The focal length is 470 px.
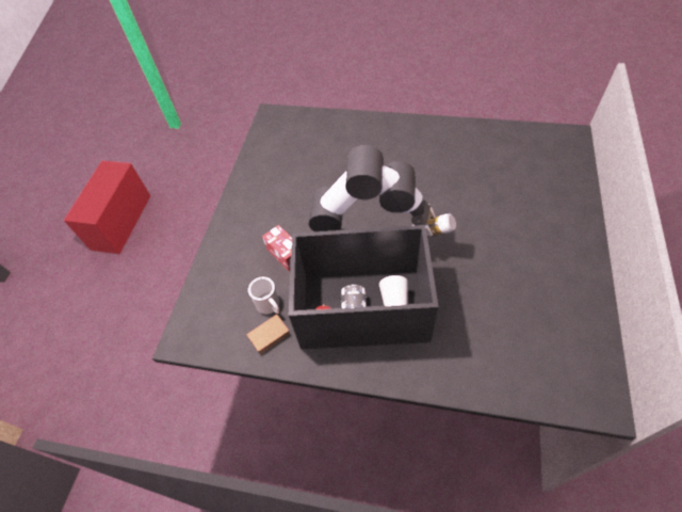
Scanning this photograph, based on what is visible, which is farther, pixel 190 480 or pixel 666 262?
pixel 666 262

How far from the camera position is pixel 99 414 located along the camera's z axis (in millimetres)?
2188

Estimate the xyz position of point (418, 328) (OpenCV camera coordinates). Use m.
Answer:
(0.210, 0.196, 1.289)

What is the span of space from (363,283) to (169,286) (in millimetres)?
1454

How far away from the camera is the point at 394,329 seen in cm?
129.1

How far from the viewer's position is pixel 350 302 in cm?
137.9

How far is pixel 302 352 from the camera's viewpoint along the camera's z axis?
1383mm

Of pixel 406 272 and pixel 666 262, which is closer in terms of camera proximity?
pixel 666 262

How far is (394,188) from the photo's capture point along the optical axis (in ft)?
4.194

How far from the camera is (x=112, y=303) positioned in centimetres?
251.9

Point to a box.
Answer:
(279,245)

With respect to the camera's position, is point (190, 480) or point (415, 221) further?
point (415, 221)

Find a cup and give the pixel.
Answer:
[394,290]

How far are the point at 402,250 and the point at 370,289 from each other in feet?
0.546

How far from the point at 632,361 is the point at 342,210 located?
2.888ft

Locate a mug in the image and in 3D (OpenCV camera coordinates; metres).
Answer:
(261,291), at (-0.249, 0.112, 1.484)

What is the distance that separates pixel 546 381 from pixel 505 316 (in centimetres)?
21.1

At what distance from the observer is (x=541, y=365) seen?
51.67 inches

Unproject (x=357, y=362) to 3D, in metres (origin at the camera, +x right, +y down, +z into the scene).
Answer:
(0.047, 0.303, 1.355)

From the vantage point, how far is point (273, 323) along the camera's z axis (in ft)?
4.623
